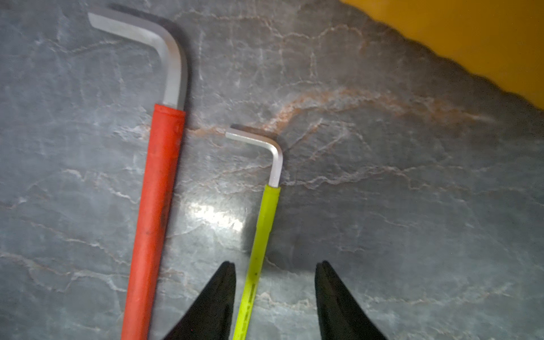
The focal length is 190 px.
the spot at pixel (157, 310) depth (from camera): 12.1 cm
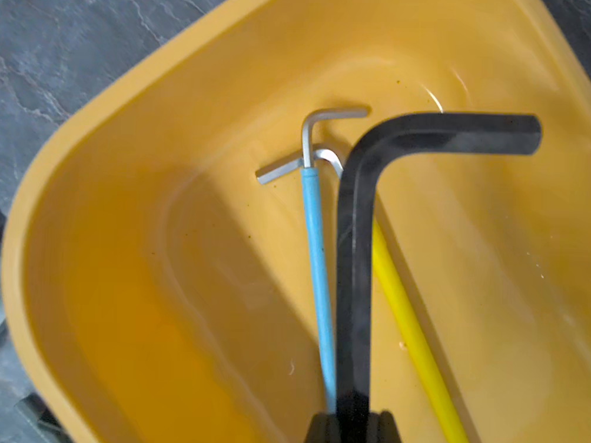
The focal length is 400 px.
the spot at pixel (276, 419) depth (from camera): 17.5 cm
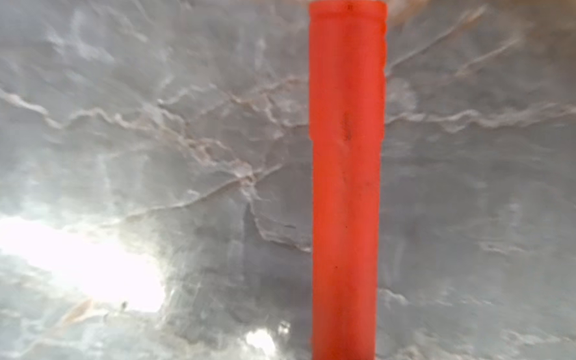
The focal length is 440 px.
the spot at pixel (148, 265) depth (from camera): 12.1 cm
